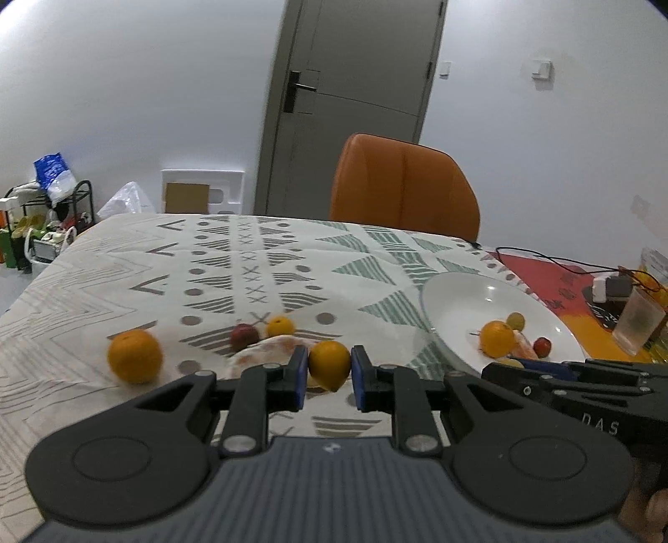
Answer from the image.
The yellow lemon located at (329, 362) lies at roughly 5.3in from the camera.
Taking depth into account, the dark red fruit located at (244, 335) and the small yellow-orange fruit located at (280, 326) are 1.3in apart.
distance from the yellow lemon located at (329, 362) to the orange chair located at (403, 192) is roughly 31.1in
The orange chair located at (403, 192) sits 33.2in from the camera.
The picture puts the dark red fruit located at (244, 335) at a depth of 9.3in.
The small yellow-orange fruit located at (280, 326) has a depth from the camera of 10.1in.
